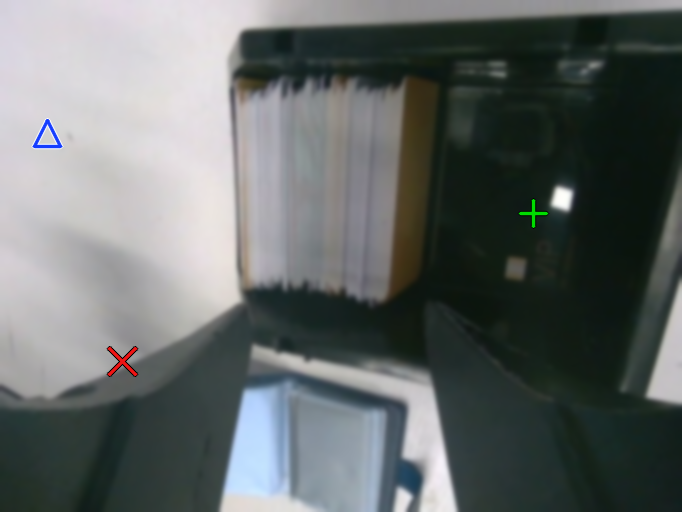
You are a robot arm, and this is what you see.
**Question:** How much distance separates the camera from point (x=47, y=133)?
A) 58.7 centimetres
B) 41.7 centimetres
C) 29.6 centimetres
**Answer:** C)

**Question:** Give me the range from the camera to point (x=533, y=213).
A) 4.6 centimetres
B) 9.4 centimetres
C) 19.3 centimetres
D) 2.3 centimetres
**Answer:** C)

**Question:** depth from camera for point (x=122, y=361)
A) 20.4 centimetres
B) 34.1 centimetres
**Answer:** B)

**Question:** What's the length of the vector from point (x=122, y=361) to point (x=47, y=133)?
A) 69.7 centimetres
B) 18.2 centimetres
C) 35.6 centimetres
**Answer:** B)

